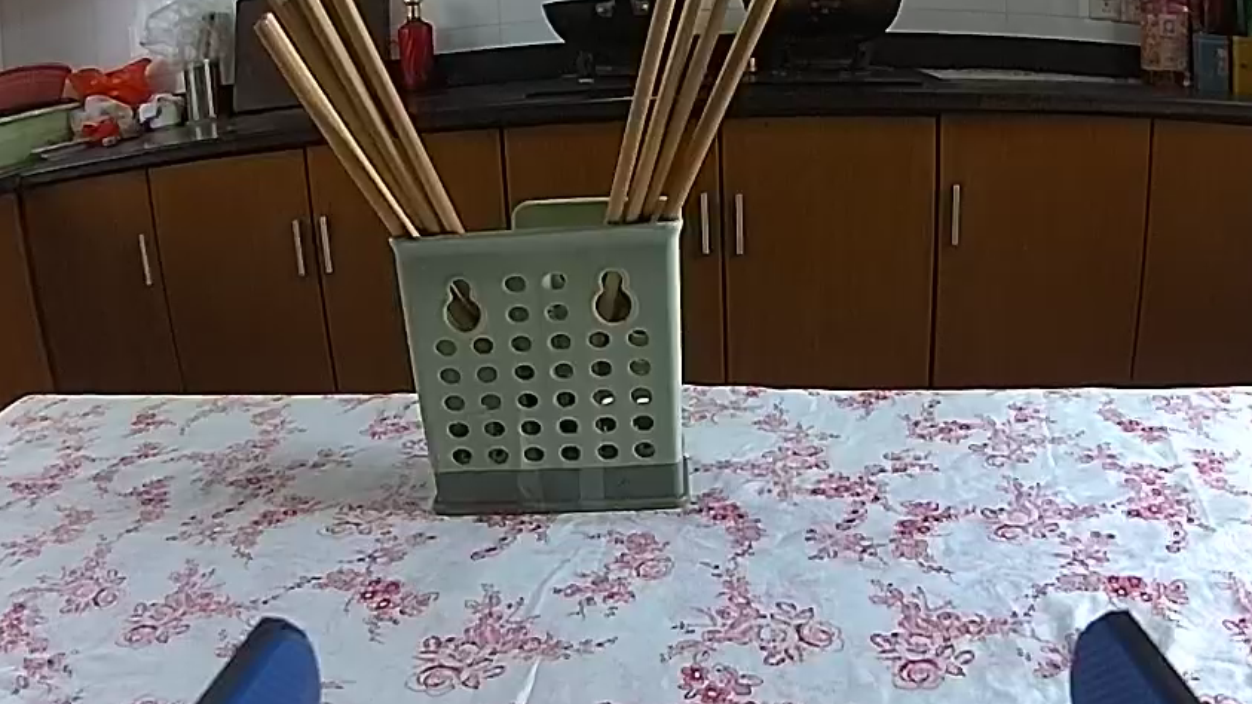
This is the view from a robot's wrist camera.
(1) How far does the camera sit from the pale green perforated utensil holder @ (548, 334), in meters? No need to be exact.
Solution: 0.40
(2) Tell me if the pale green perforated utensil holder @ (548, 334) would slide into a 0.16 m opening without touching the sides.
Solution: yes
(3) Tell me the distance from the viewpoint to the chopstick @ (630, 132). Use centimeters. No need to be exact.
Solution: 36
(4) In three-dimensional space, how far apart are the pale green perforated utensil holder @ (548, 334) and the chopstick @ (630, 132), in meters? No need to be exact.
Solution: 0.10
